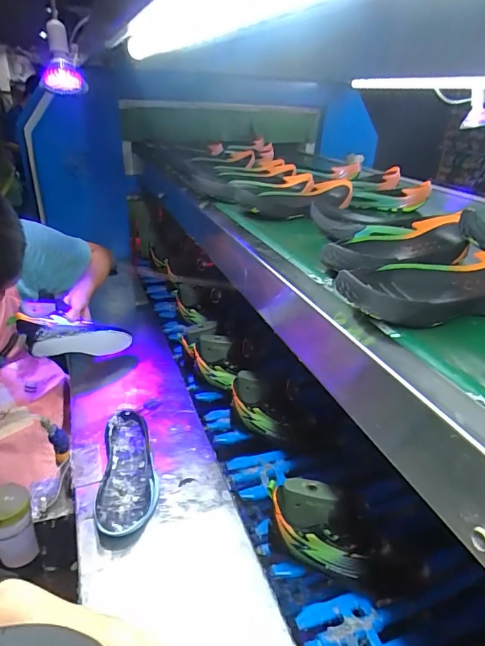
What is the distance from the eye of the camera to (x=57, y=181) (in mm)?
1594

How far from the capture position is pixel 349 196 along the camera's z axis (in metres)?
0.86

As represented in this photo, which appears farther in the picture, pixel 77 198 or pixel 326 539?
pixel 77 198

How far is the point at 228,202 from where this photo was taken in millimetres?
862

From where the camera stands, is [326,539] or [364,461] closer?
[326,539]

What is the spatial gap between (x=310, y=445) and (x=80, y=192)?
132.8 centimetres

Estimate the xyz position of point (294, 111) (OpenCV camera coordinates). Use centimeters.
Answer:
(22.9, -94.2, 185.7)

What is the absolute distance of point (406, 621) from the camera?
572mm

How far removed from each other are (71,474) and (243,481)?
302 mm

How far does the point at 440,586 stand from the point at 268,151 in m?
1.29

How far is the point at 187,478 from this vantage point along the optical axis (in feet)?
2.37

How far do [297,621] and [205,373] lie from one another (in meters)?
0.53

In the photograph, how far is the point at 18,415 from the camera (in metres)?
0.95

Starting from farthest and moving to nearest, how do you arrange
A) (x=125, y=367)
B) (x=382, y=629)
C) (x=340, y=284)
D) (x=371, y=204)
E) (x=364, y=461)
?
(x=125, y=367)
(x=371, y=204)
(x=364, y=461)
(x=382, y=629)
(x=340, y=284)

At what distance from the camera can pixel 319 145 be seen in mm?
2069

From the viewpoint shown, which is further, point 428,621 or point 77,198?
point 77,198

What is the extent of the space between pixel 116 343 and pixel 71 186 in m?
0.92

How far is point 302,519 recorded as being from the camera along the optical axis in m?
0.60

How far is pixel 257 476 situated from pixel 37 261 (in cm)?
70.5

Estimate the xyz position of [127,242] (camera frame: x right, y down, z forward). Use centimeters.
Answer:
(-46.6, -32.7, 168.9)

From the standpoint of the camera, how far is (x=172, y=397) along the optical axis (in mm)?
925

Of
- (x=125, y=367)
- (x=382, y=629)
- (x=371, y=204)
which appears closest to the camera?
(x=382, y=629)

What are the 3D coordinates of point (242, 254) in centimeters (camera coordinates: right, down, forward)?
(0.1, -10.2, 62.6)
